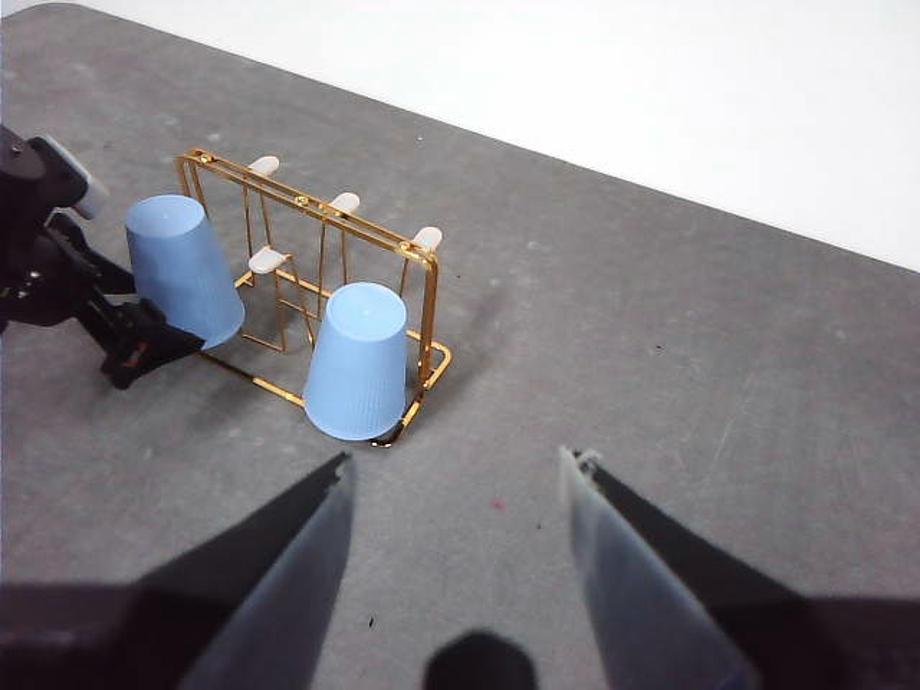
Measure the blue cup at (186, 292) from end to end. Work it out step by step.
True span ≈ 12.3 cm
Endpoints: (152, 197), (207, 347)
Apparent span = √((207 - 152)² + (347 - 197)²) = 160 px
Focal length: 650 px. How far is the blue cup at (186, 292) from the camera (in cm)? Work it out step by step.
Distance = focal length · true span / apparent span = 650 · 12.3 / 160 = 50.0 cm
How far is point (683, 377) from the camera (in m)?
0.646
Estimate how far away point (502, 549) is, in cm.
50.5
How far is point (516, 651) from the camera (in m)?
0.458
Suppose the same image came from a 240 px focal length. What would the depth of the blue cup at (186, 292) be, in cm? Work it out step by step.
Distance = focal length · true span / apparent span = 240 · 12.3 / 160 = 18.4 cm
